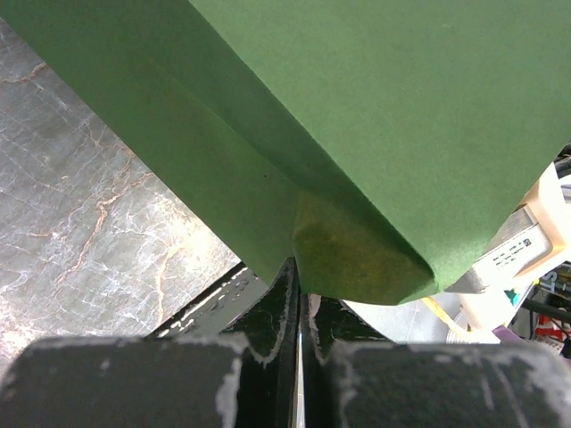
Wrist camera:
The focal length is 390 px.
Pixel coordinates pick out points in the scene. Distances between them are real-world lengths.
distance between point x=426, y=199 and point x=569, y=185 = 0.440 meters
depth to point x=416, y=393 = 0.030 meters
straight-line distance point x=484, y=161 to point x=416, y=393 = 0.088 meters
